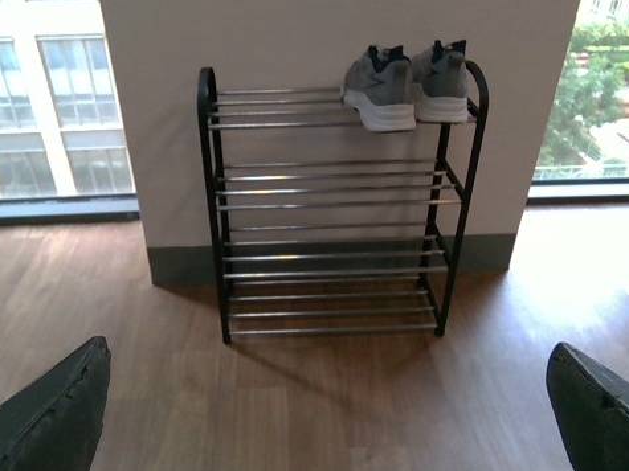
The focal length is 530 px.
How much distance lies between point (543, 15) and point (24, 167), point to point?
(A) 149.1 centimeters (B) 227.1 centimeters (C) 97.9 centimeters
A
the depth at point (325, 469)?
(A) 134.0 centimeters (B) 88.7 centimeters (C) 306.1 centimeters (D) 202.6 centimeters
B
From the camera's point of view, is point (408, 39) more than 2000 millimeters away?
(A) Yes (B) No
B
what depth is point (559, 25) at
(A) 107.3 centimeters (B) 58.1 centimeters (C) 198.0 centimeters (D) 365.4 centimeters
A
